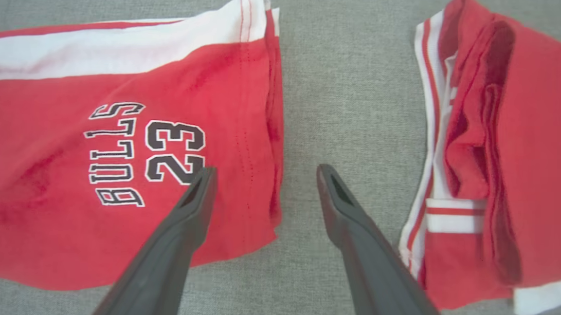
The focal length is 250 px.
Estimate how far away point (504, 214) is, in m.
0.113
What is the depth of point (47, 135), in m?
0.151
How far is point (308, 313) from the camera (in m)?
0.141
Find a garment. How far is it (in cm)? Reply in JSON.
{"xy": [516, 162], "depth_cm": 11.3}
